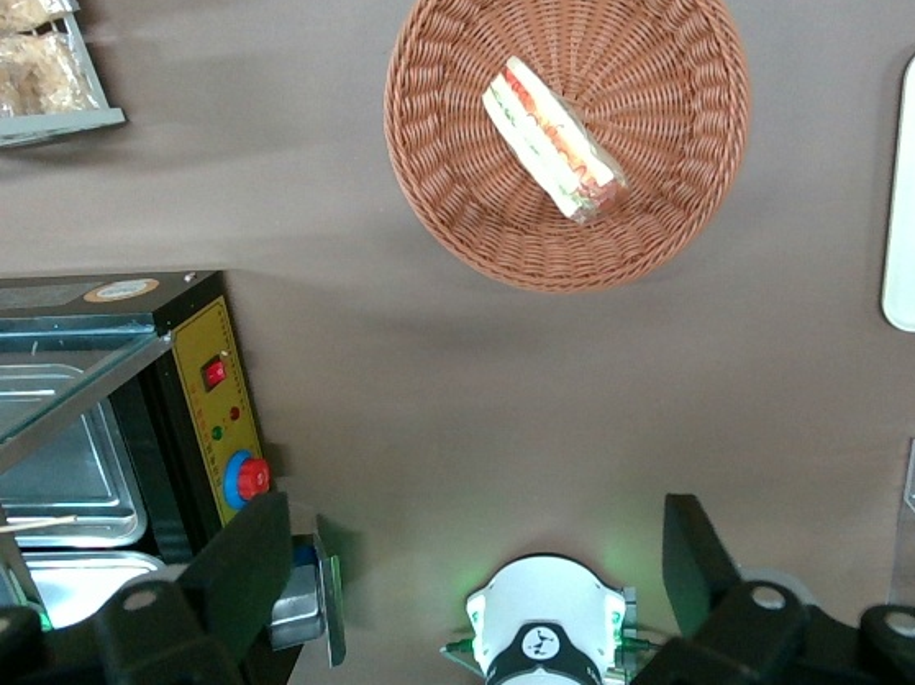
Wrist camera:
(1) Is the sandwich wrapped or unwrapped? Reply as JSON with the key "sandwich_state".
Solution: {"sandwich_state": "wrapped"}
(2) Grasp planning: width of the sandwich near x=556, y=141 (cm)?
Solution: about 5.4 centimetres
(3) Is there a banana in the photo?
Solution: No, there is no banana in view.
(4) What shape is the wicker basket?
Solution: The wicker basket is round.
